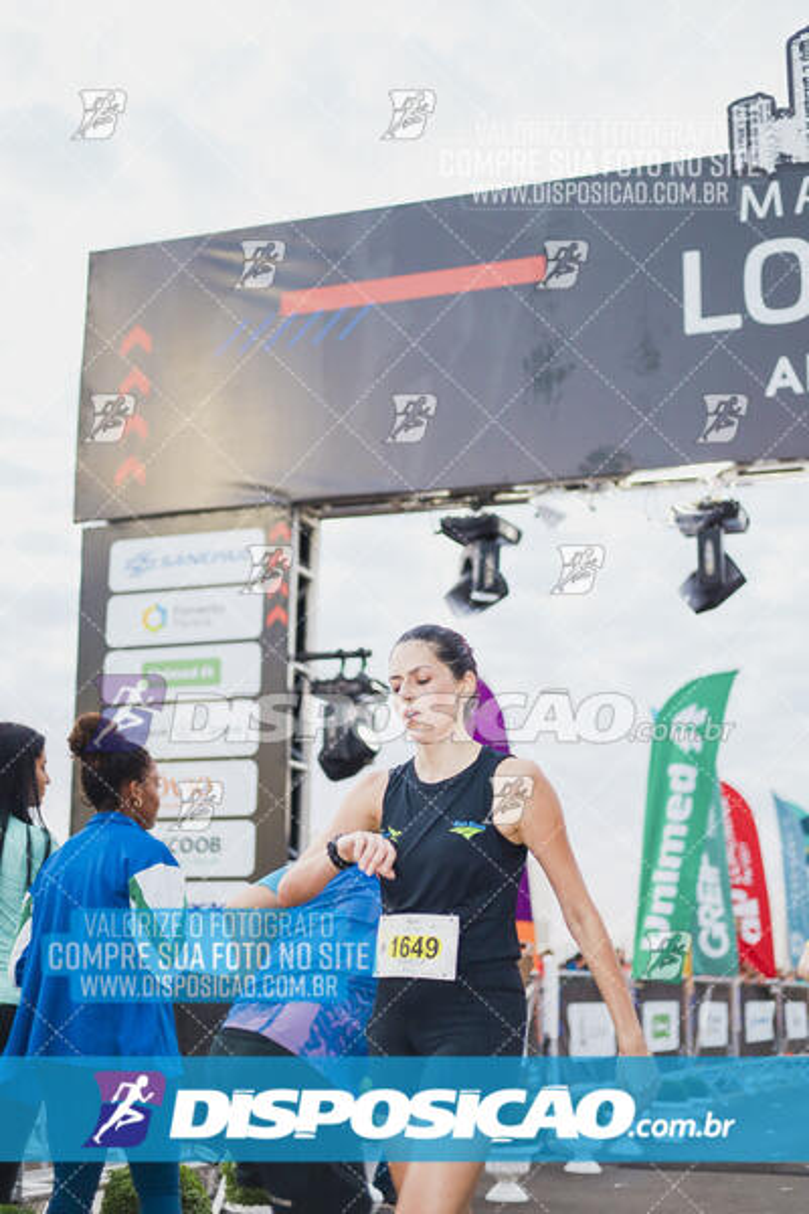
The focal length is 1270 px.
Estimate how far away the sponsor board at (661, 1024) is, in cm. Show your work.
Endpoints: (661, 1000), (661, 1054)
True span: about 40.4 cm
Span in pixels = 1054 - 1000 = 54 px
Depth = focal length * true span / span in pixels = 1270 * 40.4 / 54 = 950.1 cm
